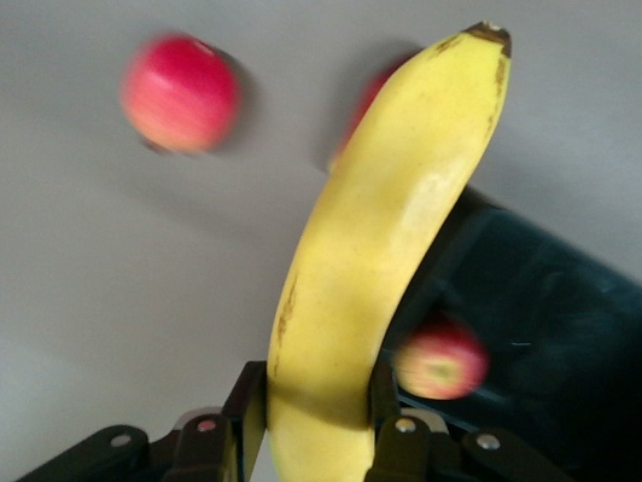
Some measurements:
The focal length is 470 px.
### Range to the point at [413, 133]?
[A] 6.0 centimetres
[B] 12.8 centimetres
B

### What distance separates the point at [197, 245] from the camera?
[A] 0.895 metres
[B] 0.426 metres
B

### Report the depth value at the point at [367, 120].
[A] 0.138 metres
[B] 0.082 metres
A

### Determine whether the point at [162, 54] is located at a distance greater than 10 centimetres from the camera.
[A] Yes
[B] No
A

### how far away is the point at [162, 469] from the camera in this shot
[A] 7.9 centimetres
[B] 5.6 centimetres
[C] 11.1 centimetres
C

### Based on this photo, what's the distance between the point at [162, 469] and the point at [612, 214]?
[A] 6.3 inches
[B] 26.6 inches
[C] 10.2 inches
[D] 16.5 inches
D

